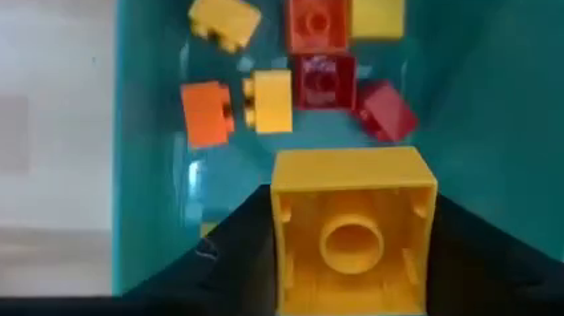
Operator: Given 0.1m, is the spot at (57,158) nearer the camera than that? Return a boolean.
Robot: false
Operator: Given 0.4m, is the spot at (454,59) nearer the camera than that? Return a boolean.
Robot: true
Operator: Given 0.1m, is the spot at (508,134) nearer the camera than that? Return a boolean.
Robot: false
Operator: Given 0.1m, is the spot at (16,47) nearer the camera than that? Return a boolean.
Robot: false
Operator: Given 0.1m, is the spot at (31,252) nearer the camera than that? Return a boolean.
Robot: false
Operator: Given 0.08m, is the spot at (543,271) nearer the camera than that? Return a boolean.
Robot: true
